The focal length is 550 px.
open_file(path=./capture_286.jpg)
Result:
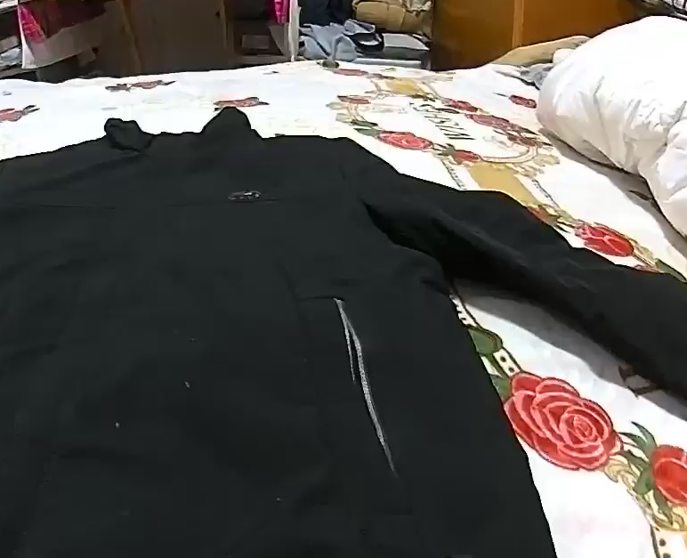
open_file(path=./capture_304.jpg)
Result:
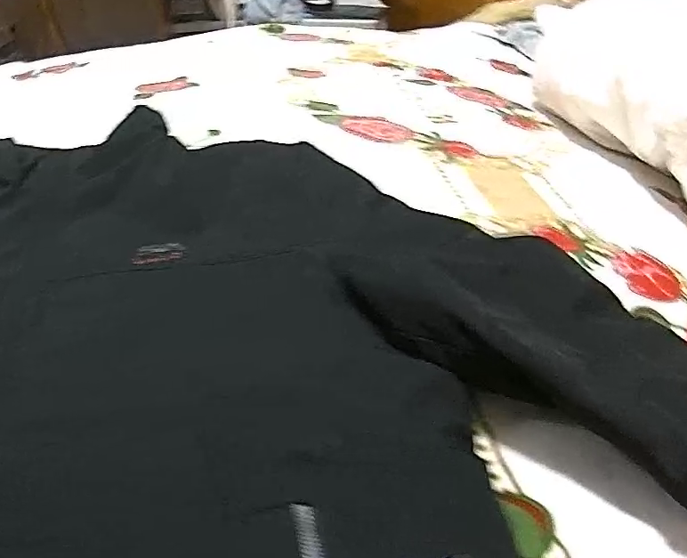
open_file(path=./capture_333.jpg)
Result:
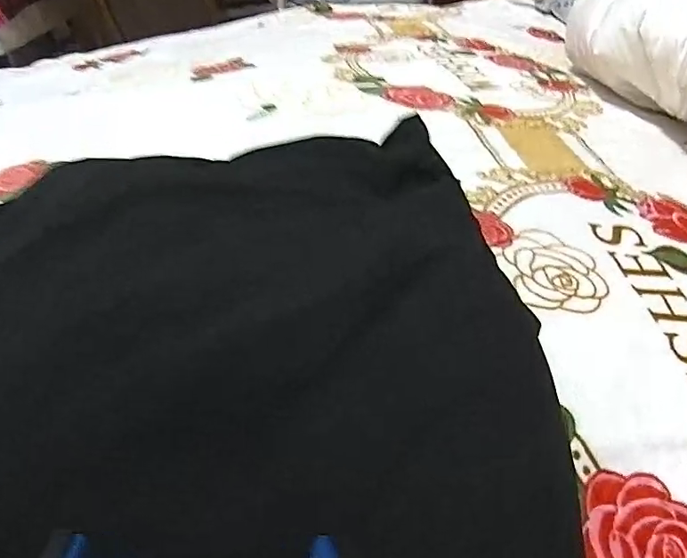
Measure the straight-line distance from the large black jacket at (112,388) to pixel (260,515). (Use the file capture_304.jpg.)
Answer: ~103 mm
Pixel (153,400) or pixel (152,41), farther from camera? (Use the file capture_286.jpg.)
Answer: It would be pixel (152,41).
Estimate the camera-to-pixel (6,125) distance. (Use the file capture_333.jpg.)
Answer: It's roughly 769 mm from the lens.
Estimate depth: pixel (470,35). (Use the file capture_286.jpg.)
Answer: Around 1773 mm.
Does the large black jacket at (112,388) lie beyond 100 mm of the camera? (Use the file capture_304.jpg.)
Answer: Yep.
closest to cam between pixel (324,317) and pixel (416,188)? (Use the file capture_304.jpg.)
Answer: Pixel (324,317), I think.
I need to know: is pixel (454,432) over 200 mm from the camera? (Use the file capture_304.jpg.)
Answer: Yep.
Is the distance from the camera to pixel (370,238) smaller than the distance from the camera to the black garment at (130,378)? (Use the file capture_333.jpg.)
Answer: Nope.
